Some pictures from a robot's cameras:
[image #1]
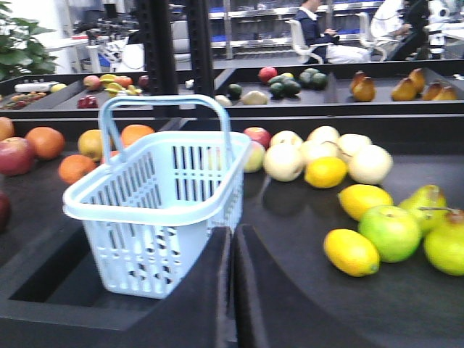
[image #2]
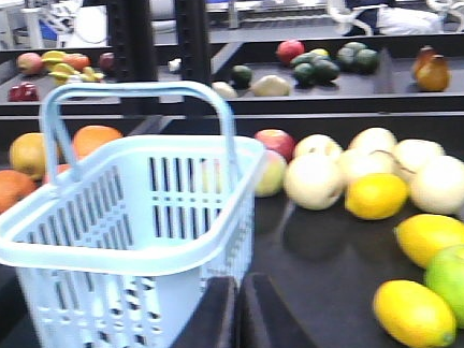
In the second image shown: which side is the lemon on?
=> Right.
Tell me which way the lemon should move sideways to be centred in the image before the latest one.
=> Left.
